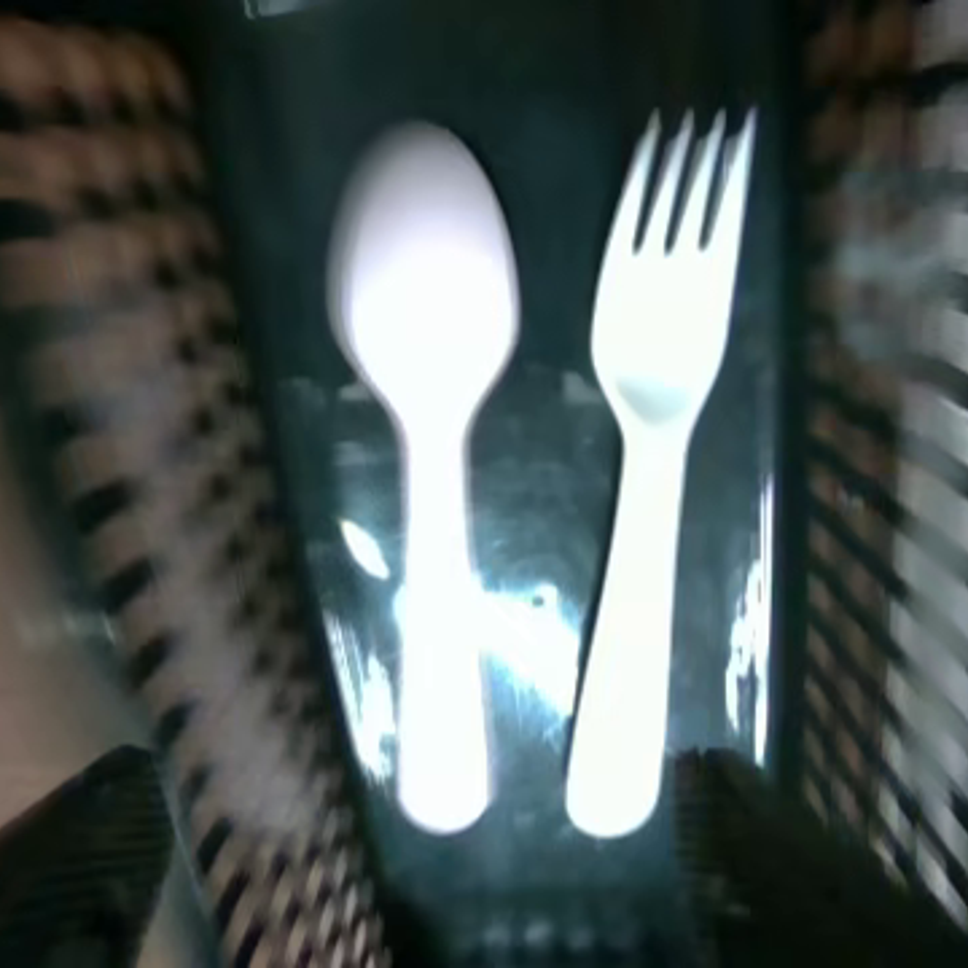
### Give the fingertip-relative position of the fork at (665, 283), gripper frame. A rough figure will do.
5 centimetres right, then 3 centimetres up, then 9 centimetres forward

### Give the fingertip-relative position of the white spoon at (420, 256), gripper frame. A rough figure will do.
0 centimetres right, then 4 centimetres up, then 10 centimetres forward

